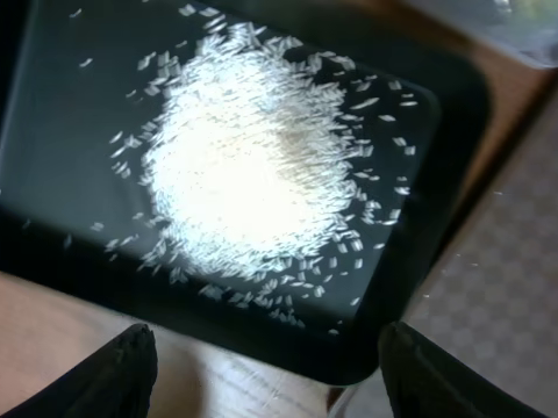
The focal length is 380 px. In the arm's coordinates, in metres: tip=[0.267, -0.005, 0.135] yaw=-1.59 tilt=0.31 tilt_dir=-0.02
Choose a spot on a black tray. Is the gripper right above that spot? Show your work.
Black tray: pixel (1, 108)
Spot straight below the gripper: (262, 230)
Gap right in the image ≈ -0.157 m
Gap up in the image ≈ 0.072 m
Image right, in the arm's axes = (cos(yaw), sin(yaw)) = (cos(-1.59), sin(-1.59)) = (-0.019, -1.000)
Image up, in the arm's axes = (-sin(yaw), cos(yaw)) = (1.000, -0.019)
Move = gap right · image right + gap up · image up = -0.157 · (-0.019, -1.000) + 0.072 · (1.000, -0.019) = (0.075, 0.156) m
Goal = tip + move = (0.267, -0.005) + (0.075, 0.156) = (0.342, 0.151) m
Distance to move = √(0.075² + 0.156²) = 0.173 m
Lined up (within 0.02 m)? 0.173 ≥ 0.02, so no
